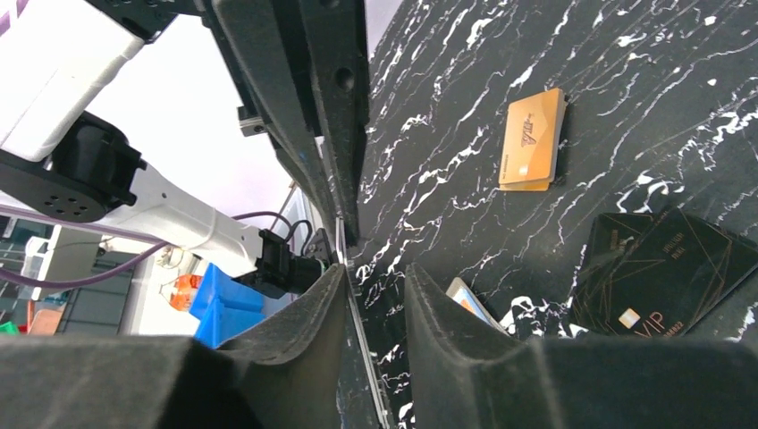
> how far is the black credit card near column 683, row 265 in front of gripper along the direction its pointing
[cm] A rough figure will do. Answer in JSON.
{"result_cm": 5}
> How far sideways must you move the gripper to be aligned with the black credit card near column 683, row 265 (cm)? A rough figure will do. Answer in JSON. Positive means left.
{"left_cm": -19}
